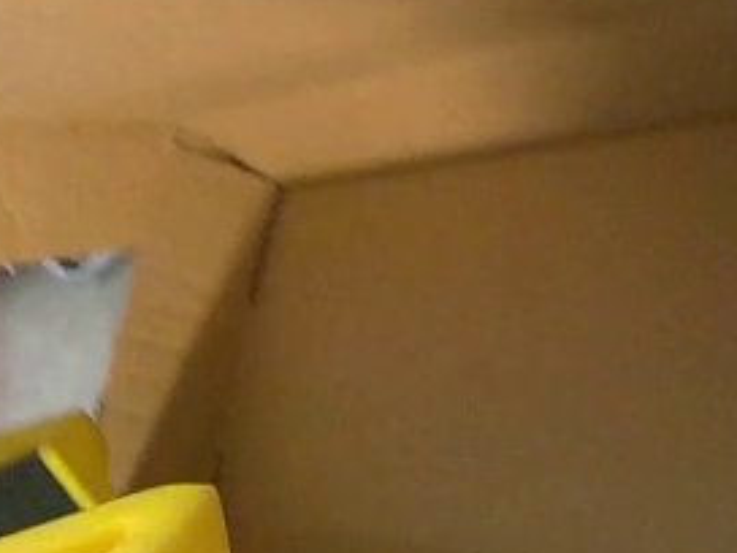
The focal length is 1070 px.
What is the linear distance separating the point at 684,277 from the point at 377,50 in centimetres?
10.6

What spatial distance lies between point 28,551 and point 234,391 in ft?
1.13

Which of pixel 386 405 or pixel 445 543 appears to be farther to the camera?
pixel 386 405

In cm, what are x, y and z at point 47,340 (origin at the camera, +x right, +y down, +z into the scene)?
(-15.4, 2.9, 54.4)

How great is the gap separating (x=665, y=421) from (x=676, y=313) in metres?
0.03

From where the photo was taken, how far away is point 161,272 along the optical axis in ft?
1.33

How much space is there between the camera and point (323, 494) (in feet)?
1.24

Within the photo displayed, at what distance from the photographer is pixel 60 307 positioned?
545 millimetres

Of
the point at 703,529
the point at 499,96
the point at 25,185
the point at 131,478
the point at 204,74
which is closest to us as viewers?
the point at 703,529

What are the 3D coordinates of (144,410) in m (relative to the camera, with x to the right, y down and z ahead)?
(-0.079, 0.047, 0.402)

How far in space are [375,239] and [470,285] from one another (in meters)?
0.05

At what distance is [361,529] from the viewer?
359 mm

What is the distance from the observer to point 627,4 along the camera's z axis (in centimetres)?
24.2

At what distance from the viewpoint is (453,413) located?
13.48 inches

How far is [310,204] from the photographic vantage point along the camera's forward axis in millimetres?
422

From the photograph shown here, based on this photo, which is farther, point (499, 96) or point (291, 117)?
point (291, 117)

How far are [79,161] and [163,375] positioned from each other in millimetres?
86

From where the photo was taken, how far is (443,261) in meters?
0.36

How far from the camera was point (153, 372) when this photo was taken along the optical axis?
40.4 cm

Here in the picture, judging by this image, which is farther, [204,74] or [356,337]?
[356,337]

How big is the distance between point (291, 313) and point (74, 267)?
0.17m

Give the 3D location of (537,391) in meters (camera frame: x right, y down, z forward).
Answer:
(0.051, 0.034, 0.321)

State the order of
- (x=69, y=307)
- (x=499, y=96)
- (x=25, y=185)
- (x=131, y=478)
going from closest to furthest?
(x=499, y=96) → (x=25, y=185) → (x=131, y=478) → (x=69, y=307)
